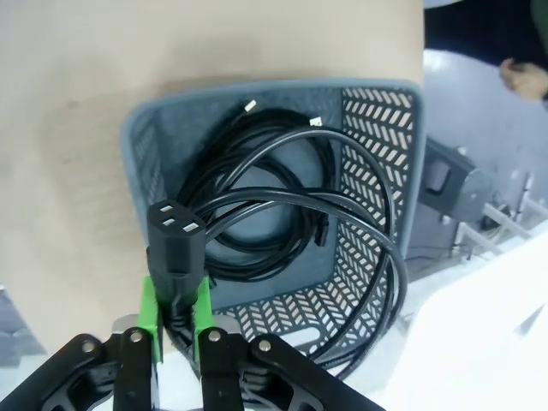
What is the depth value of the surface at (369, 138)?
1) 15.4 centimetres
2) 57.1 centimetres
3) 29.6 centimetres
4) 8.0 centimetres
3
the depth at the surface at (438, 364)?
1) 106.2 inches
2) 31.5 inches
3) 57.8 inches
2
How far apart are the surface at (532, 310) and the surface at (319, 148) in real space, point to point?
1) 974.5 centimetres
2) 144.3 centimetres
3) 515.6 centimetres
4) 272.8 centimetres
2
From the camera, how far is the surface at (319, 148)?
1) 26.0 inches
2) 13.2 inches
2
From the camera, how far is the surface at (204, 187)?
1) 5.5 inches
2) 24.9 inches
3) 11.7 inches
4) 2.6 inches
3
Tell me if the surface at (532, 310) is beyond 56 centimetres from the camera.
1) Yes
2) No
1
